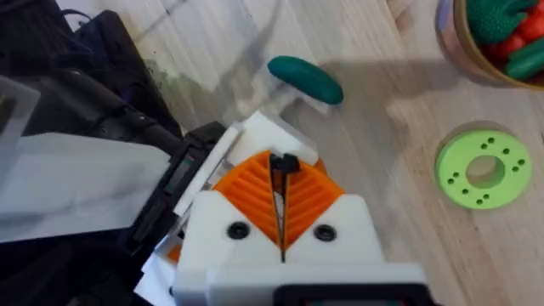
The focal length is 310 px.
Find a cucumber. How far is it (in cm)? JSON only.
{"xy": [290, 68], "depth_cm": 33.6}
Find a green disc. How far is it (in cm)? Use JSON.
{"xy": [484, 191], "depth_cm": 33.3}
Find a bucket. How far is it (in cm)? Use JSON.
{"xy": [457, 43], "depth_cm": 26.5}
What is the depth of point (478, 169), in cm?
34.6
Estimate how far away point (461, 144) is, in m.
0.328
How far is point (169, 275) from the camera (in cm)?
23.5
